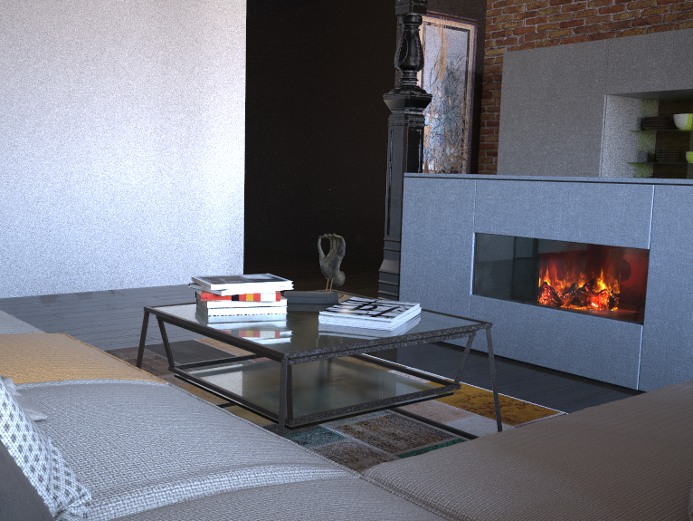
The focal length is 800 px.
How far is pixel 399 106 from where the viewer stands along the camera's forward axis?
14.5 feet

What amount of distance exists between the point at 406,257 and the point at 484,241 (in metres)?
0.51

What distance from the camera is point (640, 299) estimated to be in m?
3.21

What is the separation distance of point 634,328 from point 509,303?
0.61 meters

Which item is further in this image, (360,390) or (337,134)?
(337,134)

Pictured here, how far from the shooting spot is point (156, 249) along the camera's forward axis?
18.5 feet

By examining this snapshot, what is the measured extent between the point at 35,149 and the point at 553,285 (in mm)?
3330

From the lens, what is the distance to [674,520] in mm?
1093

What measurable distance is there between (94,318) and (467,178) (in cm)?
217

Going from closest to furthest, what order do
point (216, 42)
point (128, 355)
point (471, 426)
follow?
point (471, 426)
point (128, 355)
point (216, 42)

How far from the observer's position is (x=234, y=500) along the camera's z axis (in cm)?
106

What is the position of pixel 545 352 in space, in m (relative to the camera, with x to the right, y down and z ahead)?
(0.86, 0.40, 3.54)

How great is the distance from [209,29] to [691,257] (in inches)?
152

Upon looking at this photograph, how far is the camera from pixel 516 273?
3669 mm

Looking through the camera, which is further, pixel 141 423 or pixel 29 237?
pixel 29 237

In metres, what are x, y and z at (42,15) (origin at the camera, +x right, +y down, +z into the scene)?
(-1.90, -1.53, 4.97)

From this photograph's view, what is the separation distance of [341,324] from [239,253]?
387 centimetres

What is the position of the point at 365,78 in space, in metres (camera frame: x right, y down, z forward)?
(0.17, -1.61, 7.19)

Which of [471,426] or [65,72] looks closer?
[471,426]

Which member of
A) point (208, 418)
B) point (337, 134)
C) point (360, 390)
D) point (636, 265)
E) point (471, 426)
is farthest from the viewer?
point (337, 134)

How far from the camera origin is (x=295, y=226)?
8.11m

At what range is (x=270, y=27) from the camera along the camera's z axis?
8262 mm

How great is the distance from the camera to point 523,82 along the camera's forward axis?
21.0 ft
